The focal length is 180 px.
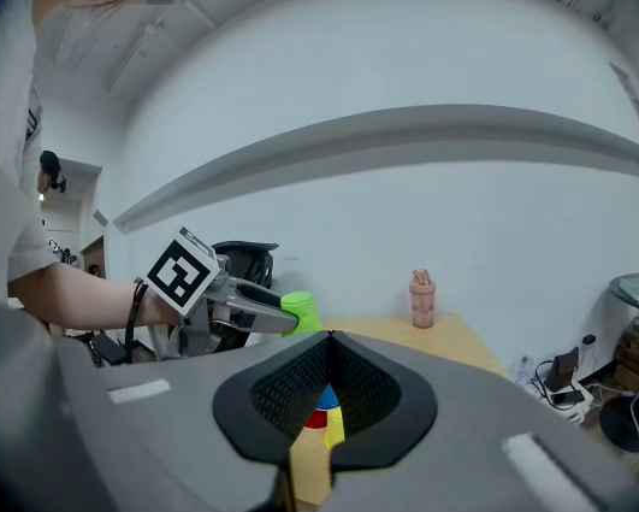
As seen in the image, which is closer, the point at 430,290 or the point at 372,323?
the point at 430,290

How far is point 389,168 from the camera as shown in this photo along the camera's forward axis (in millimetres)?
643

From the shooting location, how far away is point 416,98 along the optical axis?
43.6cm

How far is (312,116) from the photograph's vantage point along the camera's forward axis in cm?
56.5

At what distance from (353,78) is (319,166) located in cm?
38.4

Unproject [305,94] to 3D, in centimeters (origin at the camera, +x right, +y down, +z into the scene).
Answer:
(-6.8, -63.7, 57.0)

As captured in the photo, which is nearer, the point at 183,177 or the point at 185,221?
the point at 183,177

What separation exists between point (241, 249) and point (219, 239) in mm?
578

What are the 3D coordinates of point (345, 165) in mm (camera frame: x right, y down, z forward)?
(107, -377, 700)

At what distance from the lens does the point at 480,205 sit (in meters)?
0.53

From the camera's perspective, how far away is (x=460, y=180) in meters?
0.55

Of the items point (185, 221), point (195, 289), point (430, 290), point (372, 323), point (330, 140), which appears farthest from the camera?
point (185, 221)

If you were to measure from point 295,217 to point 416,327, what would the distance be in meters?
0.64

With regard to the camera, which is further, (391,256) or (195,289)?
(391,256)

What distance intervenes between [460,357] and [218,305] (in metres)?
0.50

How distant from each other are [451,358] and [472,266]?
0.40 meters

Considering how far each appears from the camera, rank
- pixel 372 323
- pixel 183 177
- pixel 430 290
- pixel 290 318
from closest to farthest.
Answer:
pixel 290 318
pixel 430 290
pixel 372 323
pixel 183 177

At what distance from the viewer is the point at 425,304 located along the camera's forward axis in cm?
50.3

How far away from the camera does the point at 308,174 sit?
0.76m

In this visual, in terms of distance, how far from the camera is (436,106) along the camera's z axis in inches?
16.79

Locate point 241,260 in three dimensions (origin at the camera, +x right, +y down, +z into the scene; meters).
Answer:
(-0.237, 0.016, 0.531)

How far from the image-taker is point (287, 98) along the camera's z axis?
59.7 cm

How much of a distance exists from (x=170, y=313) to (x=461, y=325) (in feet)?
2.31
